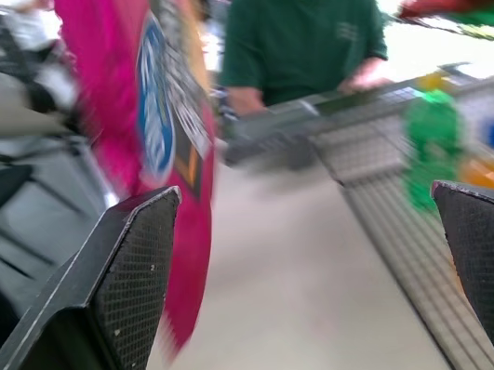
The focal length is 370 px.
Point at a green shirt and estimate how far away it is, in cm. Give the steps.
Position in the image: (305, 33)
Opposite edges: (226, 36), (382, 39)
Size in pixels = sqrt((382 - 226)^2 + (39 - 36)^2) = 156 px
True size ≈ 40.0 cm
Depth = focal length * true size / size in pixels = 370 * 40.0 / 156 = 94.9 cm
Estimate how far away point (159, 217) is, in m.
0.086
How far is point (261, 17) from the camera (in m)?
0.884
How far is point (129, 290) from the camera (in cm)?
6.8
